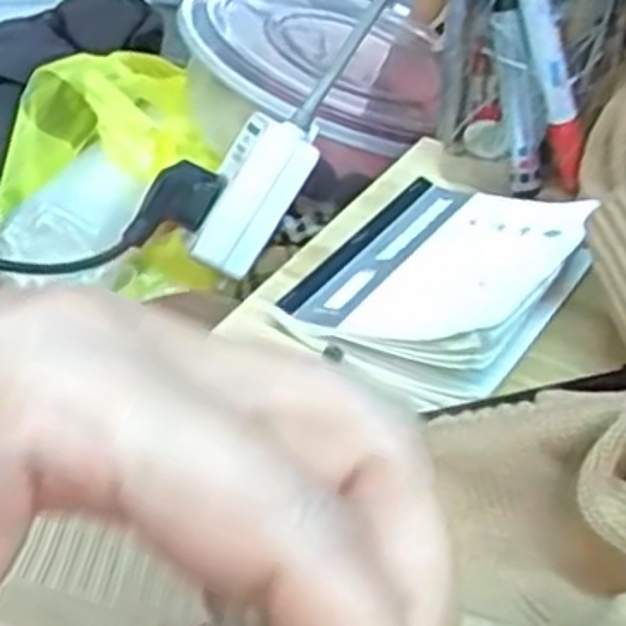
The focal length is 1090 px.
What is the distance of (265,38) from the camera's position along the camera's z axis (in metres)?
0.72

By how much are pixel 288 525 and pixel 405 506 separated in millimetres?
26

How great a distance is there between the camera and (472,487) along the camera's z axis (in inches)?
13.80

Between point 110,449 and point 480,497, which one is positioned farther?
point 480,497

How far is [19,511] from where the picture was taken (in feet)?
0.46

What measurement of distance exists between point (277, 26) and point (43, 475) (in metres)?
0.65

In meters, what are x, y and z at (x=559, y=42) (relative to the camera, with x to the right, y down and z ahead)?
(0.120, -0.132, 0.531)

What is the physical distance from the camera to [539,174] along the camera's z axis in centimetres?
57.3

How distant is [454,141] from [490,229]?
11.1 cm

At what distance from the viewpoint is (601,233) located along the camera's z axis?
0.46 m

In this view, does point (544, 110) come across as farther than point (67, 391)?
Yes

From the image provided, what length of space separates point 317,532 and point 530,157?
44.2 centimetres

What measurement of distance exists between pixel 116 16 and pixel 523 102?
0.41 metres

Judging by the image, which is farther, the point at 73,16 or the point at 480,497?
the point at 73,16

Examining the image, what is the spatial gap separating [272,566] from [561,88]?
0.44m

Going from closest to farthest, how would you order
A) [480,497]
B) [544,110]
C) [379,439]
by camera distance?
[379,439], [480,497], [544,110]

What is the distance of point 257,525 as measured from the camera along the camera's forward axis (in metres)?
0.13

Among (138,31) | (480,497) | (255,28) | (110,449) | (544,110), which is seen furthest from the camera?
(138,31)

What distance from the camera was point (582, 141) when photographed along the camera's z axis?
561mm

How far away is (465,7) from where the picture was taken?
0.55 meters

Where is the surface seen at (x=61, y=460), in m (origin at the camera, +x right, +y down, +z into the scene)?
(-0.031, 0.018, 0.135)

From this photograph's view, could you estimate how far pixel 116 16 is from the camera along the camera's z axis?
0.83 m

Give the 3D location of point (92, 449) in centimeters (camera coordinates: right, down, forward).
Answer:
(-2.7, 1.7, 13.4)
